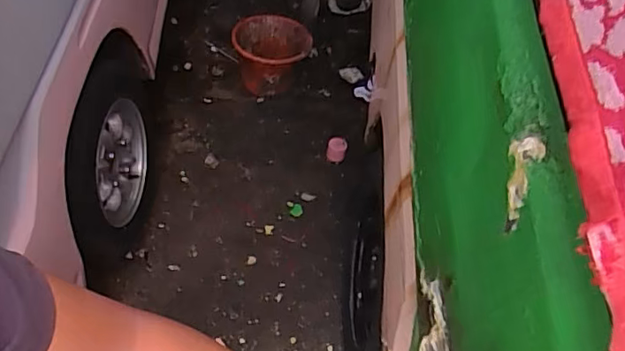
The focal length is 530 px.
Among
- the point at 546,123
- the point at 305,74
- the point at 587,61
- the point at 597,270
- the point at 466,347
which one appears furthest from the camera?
the point at 305,74

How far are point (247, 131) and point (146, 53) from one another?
455mm

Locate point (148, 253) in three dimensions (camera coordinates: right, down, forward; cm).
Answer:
(-47.2, 22.2, 147.7)

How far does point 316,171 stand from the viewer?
1.685m

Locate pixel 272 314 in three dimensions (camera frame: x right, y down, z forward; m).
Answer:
(-0.110, 0.372, 1.413)

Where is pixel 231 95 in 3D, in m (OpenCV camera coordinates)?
(-0.278, -0.265, 1.784)

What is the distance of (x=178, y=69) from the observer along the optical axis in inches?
77.84

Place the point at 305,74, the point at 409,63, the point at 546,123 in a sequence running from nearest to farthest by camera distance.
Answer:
the point at 546,123
the point at 409,63
the point at 305,74

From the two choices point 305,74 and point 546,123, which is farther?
point 305,74

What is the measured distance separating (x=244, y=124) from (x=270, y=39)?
0.305 m

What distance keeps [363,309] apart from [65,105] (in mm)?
814

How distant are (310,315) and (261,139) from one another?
60.4 cm

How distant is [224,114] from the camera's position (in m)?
1.762

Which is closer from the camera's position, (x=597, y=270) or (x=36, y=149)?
(x=597, y=270)

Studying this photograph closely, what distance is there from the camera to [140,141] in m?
1.442

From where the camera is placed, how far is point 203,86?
1.774m

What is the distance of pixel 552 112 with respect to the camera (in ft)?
1.469

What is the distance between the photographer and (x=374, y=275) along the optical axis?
50.26 inches

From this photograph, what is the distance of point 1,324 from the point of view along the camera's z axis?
0.260 m

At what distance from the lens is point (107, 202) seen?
1274mm

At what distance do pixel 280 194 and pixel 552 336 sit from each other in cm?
126.5

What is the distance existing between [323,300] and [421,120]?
0.774m

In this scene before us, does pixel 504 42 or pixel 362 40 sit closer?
pixel 504 42
